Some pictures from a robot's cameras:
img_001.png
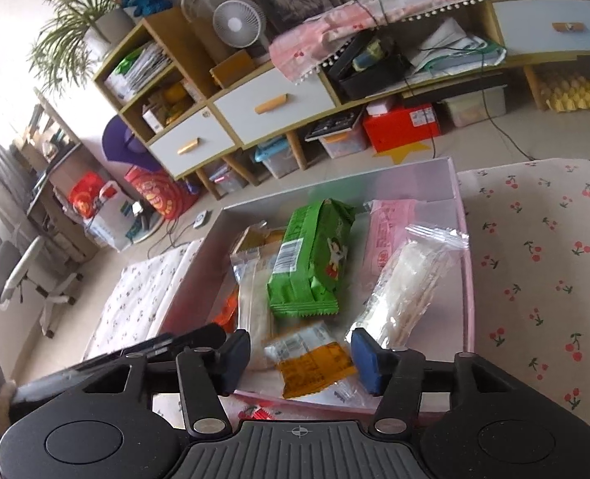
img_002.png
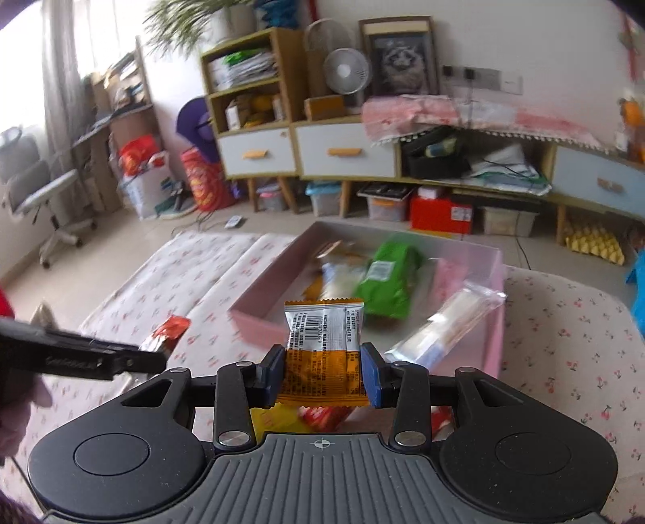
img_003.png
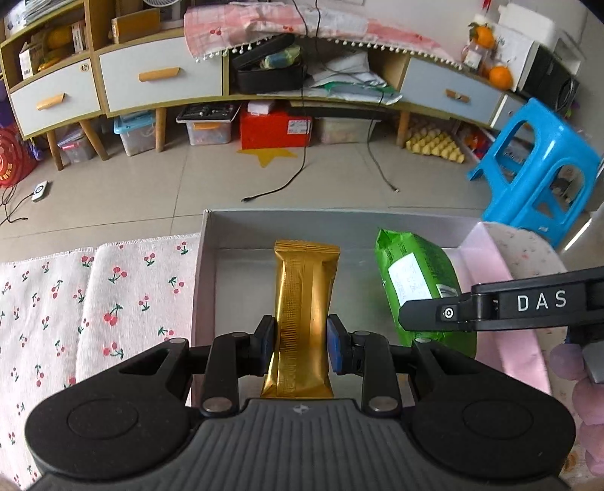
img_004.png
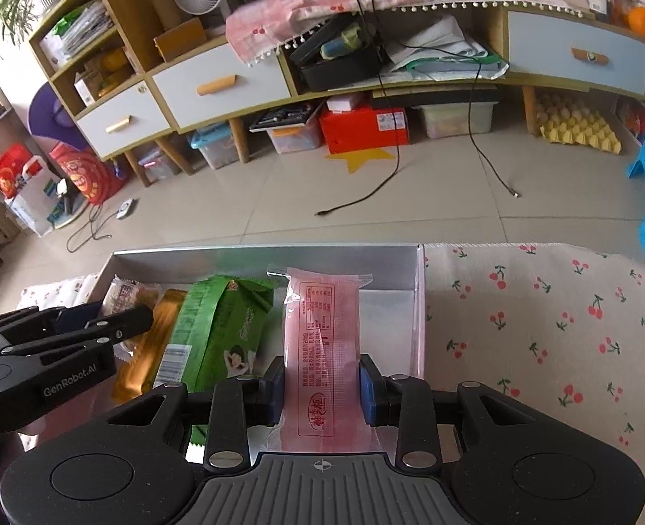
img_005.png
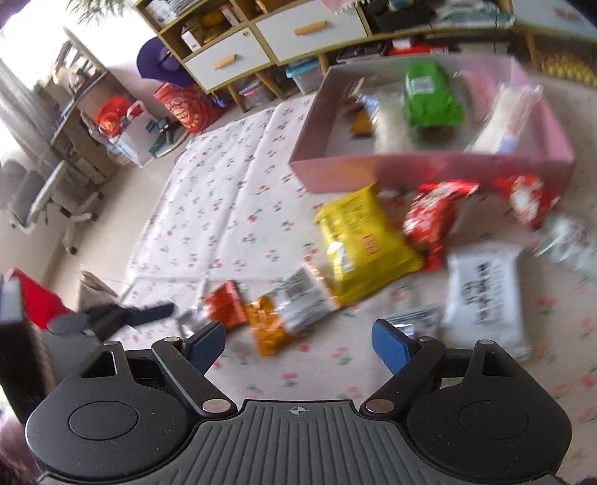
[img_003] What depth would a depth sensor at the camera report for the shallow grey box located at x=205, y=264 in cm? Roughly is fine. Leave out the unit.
17
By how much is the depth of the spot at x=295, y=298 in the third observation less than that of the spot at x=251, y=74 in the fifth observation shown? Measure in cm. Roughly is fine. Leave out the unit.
85
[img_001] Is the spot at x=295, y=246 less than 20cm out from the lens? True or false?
False.
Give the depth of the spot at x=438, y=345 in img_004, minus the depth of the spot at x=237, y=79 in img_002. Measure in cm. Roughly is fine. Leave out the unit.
-76
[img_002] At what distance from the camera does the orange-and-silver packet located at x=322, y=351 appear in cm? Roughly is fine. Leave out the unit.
14
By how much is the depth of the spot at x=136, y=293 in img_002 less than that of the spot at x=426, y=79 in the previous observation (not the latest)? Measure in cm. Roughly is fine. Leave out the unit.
24
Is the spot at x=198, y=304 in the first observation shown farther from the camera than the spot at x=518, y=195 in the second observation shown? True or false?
False.
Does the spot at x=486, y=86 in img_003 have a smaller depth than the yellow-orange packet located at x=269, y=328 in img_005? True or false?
False.
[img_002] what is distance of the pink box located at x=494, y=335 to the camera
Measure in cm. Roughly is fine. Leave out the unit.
24
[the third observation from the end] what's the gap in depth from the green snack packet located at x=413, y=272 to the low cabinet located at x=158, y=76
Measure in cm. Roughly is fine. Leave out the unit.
41
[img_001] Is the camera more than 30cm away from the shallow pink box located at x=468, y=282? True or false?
False.
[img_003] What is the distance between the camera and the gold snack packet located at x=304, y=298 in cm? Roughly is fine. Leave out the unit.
15
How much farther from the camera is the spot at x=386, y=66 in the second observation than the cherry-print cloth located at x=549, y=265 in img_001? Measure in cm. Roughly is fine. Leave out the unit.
78
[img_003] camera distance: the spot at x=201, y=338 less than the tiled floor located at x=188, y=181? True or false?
True.
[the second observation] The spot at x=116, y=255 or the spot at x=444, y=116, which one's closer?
spot at x=444, y=116
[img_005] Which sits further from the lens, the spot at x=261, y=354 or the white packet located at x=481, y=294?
spot at x=261, y=354
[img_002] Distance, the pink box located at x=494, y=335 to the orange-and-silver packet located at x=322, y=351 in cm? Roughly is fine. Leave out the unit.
19
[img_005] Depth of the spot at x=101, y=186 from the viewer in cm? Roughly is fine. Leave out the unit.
196
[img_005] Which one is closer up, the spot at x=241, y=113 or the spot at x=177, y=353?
spot at x=177, y=353
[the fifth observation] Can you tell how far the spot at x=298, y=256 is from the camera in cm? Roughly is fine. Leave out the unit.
24
